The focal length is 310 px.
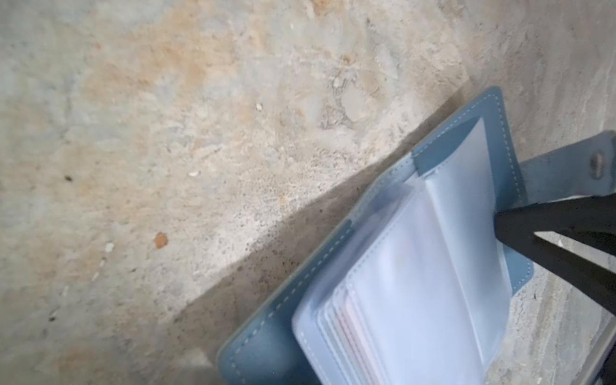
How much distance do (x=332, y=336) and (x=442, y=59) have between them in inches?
4.87

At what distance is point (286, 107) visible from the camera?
0.337 feet

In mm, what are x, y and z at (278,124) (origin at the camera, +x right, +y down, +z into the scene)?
(-10, -19, 101)

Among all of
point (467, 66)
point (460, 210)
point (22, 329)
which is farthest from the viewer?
point (467, 66)

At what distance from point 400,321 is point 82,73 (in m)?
0.11

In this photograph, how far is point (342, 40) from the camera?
4.60 inches

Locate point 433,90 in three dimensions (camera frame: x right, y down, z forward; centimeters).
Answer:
(5.3, -4.0, 14.6)

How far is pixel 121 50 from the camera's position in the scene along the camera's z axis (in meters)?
0.08

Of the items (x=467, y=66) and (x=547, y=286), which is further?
(x=547, y=286)

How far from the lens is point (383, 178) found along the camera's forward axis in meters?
0.12

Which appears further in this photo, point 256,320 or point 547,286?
point 547,286

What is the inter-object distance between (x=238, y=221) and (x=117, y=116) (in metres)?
0.04

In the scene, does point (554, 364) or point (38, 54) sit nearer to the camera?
point (38, 54)

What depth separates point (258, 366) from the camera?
0.08 metres

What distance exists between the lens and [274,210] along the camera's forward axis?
9.9 cm

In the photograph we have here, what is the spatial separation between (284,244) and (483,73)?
0.437ft

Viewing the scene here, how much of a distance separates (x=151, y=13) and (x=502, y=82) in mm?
170

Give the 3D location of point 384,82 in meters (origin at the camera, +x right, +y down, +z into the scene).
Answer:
(0.028, -0.039, 0.129)

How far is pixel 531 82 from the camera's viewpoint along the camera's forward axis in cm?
19.6

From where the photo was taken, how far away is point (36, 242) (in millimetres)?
64

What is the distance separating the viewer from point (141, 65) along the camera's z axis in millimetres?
78

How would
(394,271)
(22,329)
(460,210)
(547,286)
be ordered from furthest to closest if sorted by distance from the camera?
(547,286) > (460,210) > (394,271) > (22,329)

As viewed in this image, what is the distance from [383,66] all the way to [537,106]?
4.95 inches
